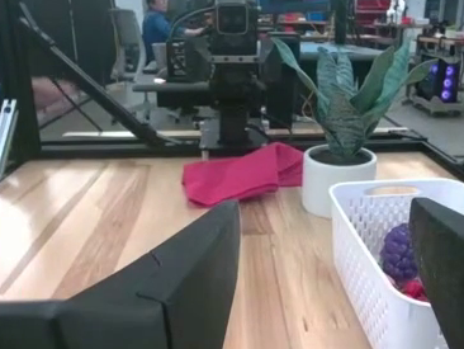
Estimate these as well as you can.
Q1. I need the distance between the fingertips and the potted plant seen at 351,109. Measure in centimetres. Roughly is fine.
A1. 39

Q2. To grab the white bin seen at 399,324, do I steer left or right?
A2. right

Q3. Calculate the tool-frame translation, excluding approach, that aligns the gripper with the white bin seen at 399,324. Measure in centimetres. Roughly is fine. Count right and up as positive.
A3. 6, -15

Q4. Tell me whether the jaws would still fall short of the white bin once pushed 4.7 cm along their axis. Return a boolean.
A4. true

